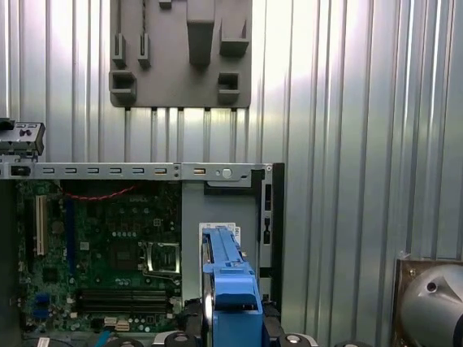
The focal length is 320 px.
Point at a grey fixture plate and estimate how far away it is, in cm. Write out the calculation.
Pixel: (171, 83)
Endpoints: (111, 52), (250, 54)
Size in pixels = sqrt((250 - 111)**2 + (54 - 52)**2) = 139 px
Actual size ~ 20.0 cm
Distance from the camera = focal length * actual size / size in pixels = 320 * 20.0 / 139 = 46.0 cm
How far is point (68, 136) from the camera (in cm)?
48.2
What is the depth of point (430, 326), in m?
0.442
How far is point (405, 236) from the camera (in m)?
0.492
